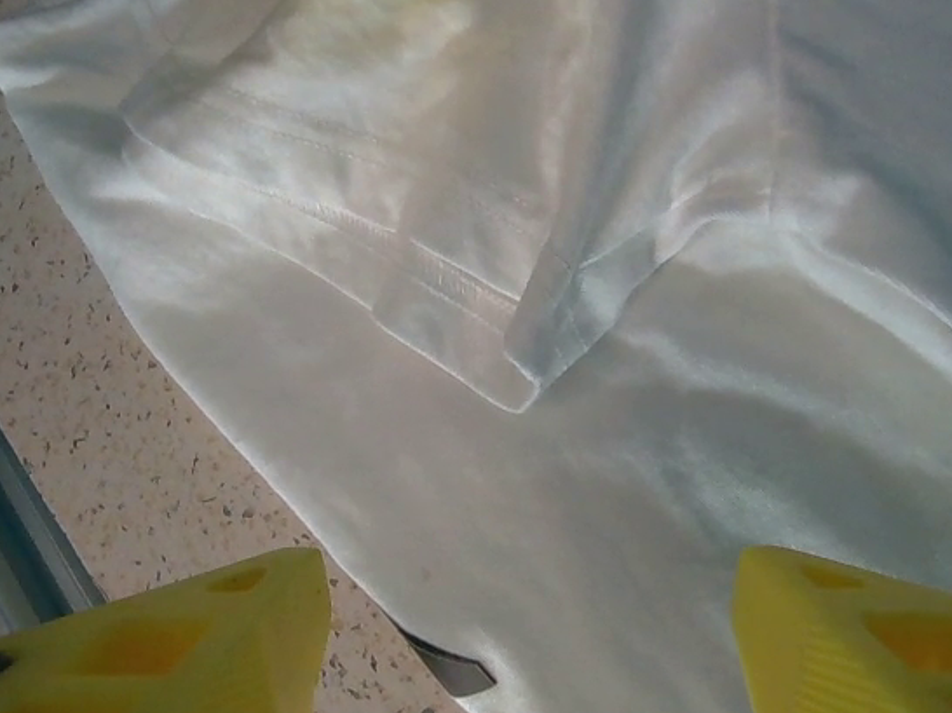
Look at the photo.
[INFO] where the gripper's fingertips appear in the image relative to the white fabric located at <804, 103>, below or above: below
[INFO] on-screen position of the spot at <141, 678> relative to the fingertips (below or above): below
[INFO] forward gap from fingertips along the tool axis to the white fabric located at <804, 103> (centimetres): 8.0
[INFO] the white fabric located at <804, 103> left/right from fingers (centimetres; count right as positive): 5.8
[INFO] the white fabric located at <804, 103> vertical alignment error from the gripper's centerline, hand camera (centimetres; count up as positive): 5.1
